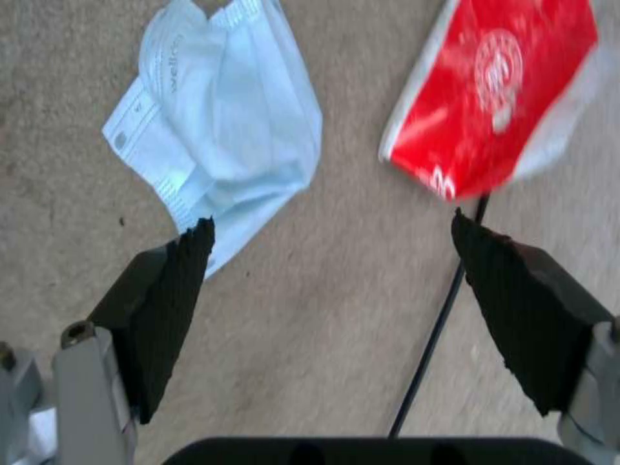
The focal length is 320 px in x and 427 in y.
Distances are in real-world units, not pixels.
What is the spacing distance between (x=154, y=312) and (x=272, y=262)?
13.2cm

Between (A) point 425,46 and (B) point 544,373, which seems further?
(A) point 425,46

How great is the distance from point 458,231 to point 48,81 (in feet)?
0.675

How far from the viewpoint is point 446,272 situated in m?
0.268

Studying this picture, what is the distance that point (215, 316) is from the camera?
20.5 centimetres

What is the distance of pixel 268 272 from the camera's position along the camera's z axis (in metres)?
0.214

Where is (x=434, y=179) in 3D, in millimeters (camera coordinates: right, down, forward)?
(93, -31, 234)

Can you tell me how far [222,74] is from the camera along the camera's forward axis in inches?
6.18

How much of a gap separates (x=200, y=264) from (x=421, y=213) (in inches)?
7.46

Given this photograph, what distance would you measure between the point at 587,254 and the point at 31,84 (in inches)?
18.77

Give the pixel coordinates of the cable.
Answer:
(430,341)

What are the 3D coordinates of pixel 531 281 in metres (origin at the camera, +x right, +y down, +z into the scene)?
(0.063, 0.010, 0.089)

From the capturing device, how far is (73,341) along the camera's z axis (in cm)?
6.9

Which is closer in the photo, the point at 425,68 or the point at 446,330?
the point at 425,68

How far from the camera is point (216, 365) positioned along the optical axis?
0.687 feet

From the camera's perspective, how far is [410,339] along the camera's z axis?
0.263 meters

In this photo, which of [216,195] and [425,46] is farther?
[425,46]

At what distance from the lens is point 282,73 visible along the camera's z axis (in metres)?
0.170
